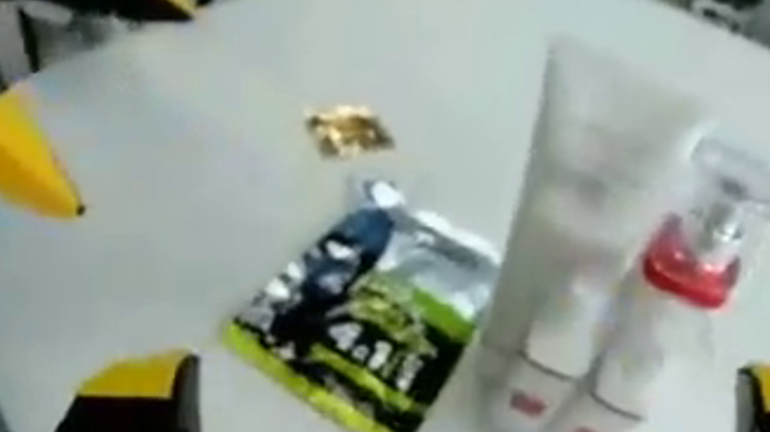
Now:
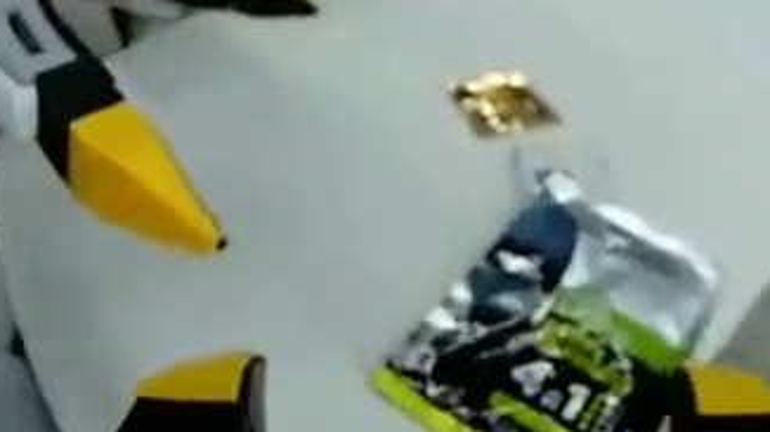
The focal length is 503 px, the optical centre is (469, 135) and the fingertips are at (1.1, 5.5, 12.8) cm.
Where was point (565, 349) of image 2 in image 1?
[373, 316]
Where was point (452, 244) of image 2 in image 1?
[291, 235]
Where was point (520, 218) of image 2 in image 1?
[348, 218]
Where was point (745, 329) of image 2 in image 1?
[499, 292]
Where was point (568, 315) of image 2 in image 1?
[378, 290]
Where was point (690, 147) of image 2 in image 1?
[506, 167]
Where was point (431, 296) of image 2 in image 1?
[270, 272]
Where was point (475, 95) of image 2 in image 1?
[326, 123]
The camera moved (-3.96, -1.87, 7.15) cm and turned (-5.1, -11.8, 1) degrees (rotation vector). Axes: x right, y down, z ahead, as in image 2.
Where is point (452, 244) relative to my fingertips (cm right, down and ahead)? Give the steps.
In image 1: (291, 235)
Lens distortion: too large to triangulate
Depth by eye ≈ 26.0 cm
Right of the camera = (x - centre x) * depth / focal length = (452 - 469) * 26.0 / 503 = -0.9 cm
Down from the camera = (y - centre y) * depth / focal length = (244 - 135) * 26.0 / 503 = 5.6 cm
Offset = (right, down, depth) - fingertips = (-0.9, 5.6, 26.0) - (1.1, 5.5, 12.8) = (-2.0, 0.1, 13.2) cm
Would the fingertips close on that exact spot? no
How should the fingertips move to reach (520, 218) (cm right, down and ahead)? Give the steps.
In image 1: (348, 218)
Lens distortion: too large to triangulate
Depth by eye ≈ 27.3 cm
Right of the camera = (x - centre x) * depth / focal length = (520 - 469) * 27.3 / 503 = 2.8 cm
Down from the camera = (y - centre y) * depth / focal length = (218 - 135) * 27.3 / 503 = 4.5 cm
Offset = (right, down, depth) - fingertips = (2.8, 4.5, 27.3) - (1.1, 5.5, 12.8) = (1.7, -1.0, 14.5) cm
Would the fingertips close on that exact spot? no
